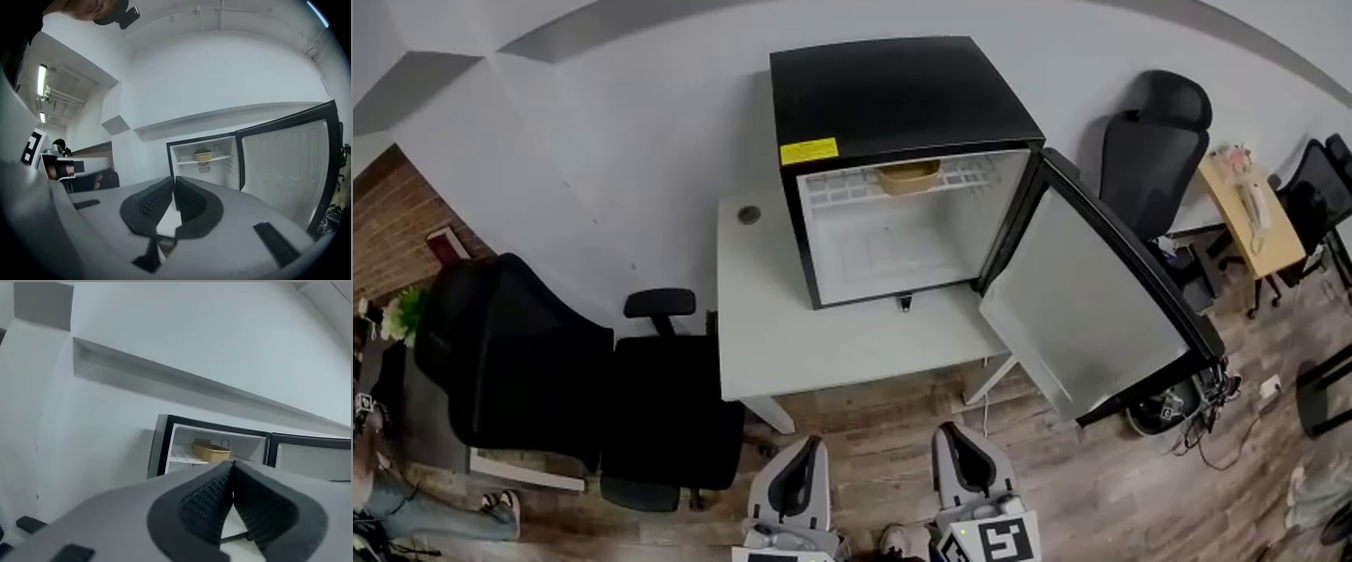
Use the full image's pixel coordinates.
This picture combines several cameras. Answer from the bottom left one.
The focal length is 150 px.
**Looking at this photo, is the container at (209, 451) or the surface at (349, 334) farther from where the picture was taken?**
surface at (349, 334)

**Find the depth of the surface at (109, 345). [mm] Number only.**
656

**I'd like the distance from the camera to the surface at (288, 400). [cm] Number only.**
90.9

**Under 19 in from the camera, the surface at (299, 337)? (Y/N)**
N

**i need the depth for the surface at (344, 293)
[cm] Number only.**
55.9

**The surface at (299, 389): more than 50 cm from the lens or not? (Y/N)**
Y

